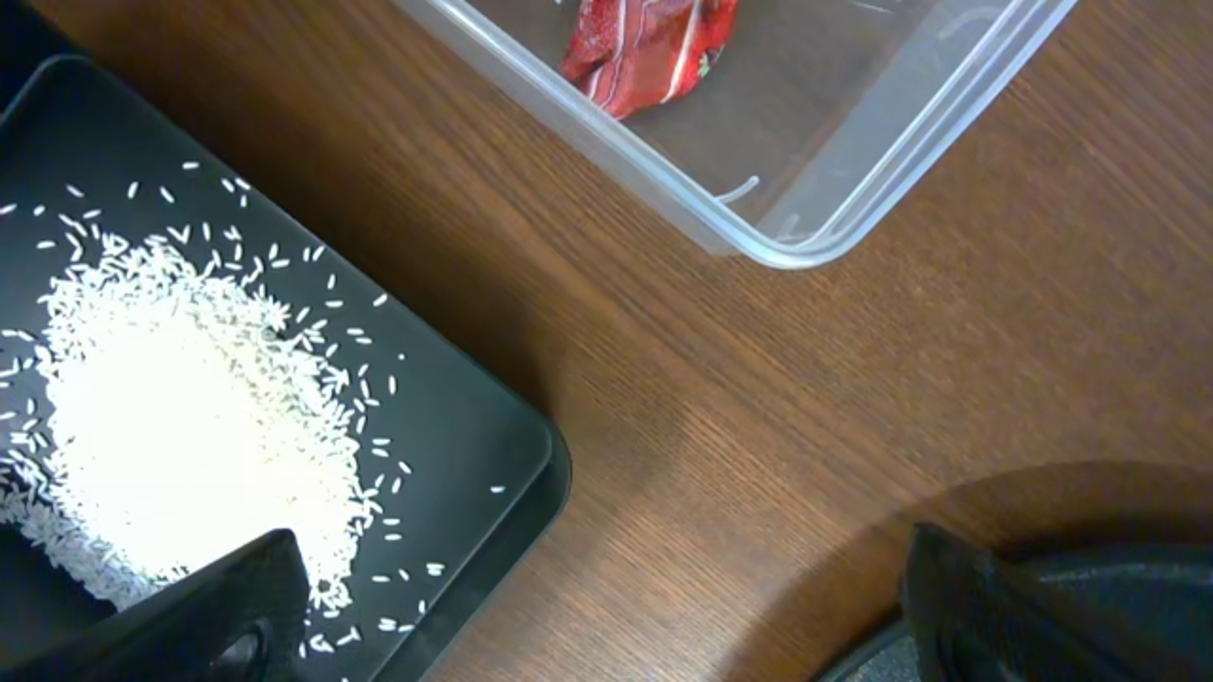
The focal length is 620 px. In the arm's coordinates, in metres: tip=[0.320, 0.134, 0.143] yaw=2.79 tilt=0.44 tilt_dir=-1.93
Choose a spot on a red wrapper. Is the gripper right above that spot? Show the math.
Red wrapper: at (647, 46)
Where the gripper would land: (605, 419)
Error right in the picture: about 0.014 m
Error up in the picture: about 0.136 m
Picture right, in the arm's axes = (cos(yaw), sin(yaw)) = (cos(2.79), sin(2.79)) = (-0.939, 0.344)
Picture up, in the arm's axes = (-sin(yaw), cos(yaw)) = (-0.344, -0.939)
Move = error right * picture right + error up * picture up = 0.014 * (-0.939, 0.344) + 0.136 * (-0.344, -0.939) = (-0.060, -0.123) m
New position = tip + move = (0.320, 0.134) + (-0.060, -0.123) = (0.260, 0.011) m
Distance to move = sqrt((-0.060)^2 + (-0.123)^2) = 0.137 m
Lined up (within 0.02 m)? 0.137 >= 0.02, so no
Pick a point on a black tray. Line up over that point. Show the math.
Black tray: at (86, 139)
Where the gripper would land: (605, 419)
Error right in the picture: about -0.202 m
Error up in the picture: about 0.108 m
Picture right, in the arm's axes = (cos(yaw), sin(yaw)) = (cos(2.79), sin(2.79)) = (-0.939, 0.344)
Picture up, in the arm's axes = (-sin(yaw), cos(yaw)) = (-0.344, -0.939)
Move = error right * picture right + error up * picture up = -0.202 * (-0.939, 0.344) + 0.108 * (-0.344, -0.939) = (0.153, -0.171) m
New position = tip + move = (0.320, 0.134) + (0.153, -0.171) = (0.473, -0.037) m
Distance to move = sqrt(0.153^2 + (-0.171)^2) = 0.229 m
Lined up before moving (within 0.02 m)? 0.229 >= 0.02, so no
